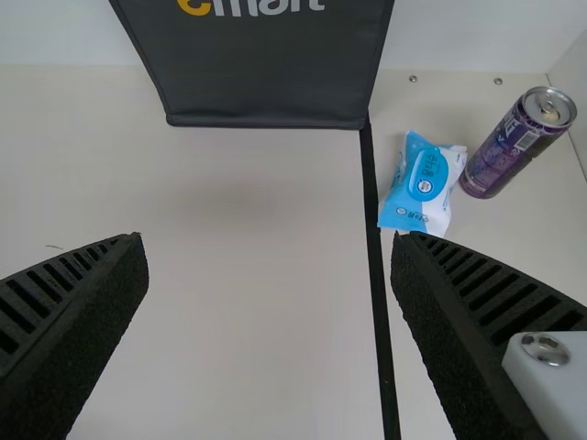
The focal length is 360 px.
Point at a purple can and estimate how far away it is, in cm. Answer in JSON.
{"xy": [515, 145], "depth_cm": 39.1}
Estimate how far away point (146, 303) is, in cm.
42.4
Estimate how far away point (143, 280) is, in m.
0.112
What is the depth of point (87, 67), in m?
0.587
